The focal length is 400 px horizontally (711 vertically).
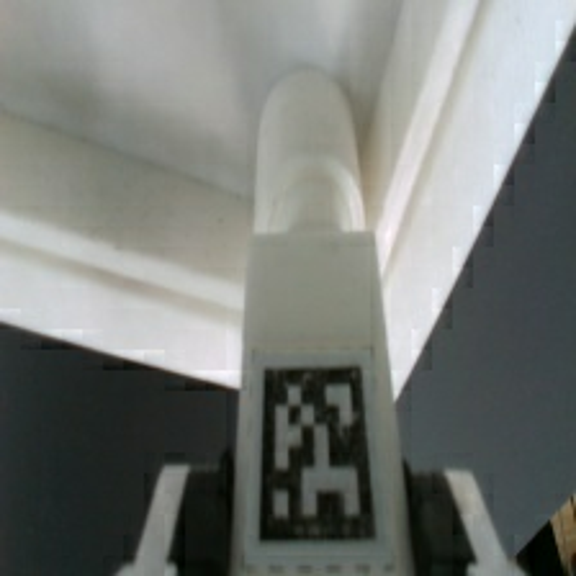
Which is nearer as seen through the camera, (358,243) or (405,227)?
(358,243)

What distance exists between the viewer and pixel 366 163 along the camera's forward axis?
13.5 centimetres

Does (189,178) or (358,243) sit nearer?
(358,243)

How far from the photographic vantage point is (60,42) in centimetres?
12.2

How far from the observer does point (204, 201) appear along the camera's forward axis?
0.460ft

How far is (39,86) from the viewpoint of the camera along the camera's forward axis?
0.127 meters

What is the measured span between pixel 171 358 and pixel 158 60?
0.057 m

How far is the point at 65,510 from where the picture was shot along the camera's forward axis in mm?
248

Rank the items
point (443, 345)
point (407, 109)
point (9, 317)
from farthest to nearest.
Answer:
point (443, 345)
point (9, 317)
point (407, 109)

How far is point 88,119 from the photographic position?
13.2 centimetres

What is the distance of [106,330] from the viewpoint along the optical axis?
138 millimetres

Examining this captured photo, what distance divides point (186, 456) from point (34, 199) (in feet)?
0.404

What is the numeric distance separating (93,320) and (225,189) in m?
0.050

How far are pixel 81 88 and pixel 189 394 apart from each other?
100mm

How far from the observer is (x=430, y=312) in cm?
13.3

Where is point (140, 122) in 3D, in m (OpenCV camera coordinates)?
(-0.049, -0.030, 0.133)

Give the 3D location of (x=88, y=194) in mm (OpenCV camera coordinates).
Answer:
(-64, -16, 128)

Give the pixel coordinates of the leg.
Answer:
(317, 284)
